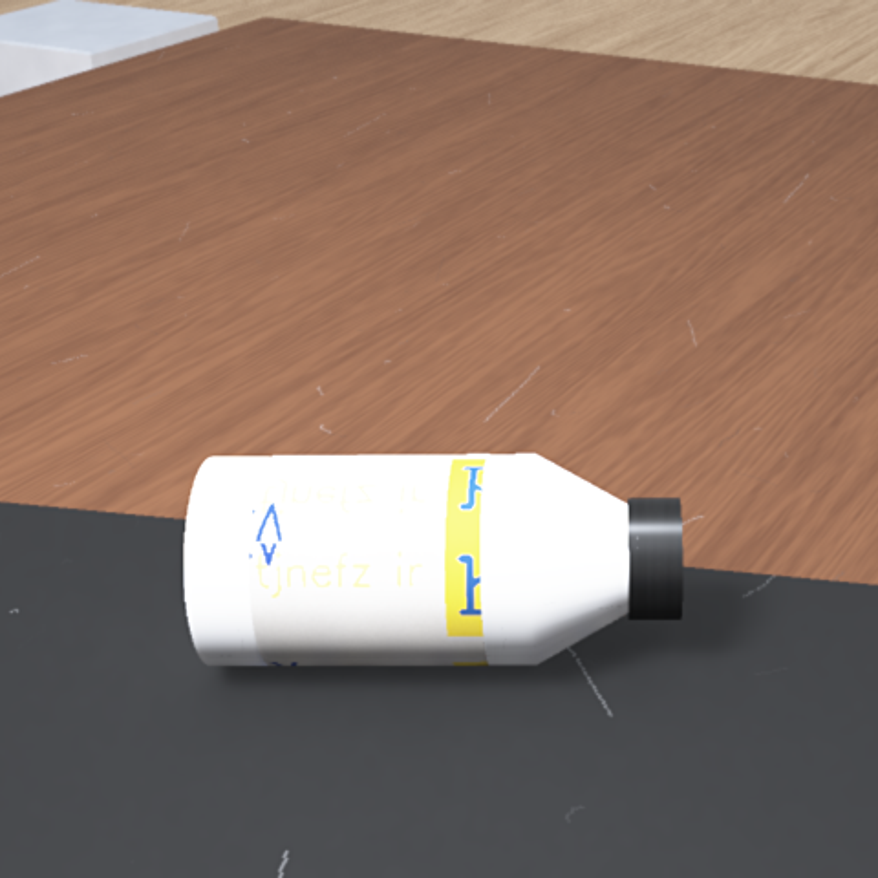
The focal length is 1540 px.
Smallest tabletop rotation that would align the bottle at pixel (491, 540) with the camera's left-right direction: 6°
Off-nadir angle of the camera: 63°
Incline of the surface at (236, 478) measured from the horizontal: 8°
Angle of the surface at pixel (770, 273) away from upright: 90°
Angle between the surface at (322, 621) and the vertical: 1°
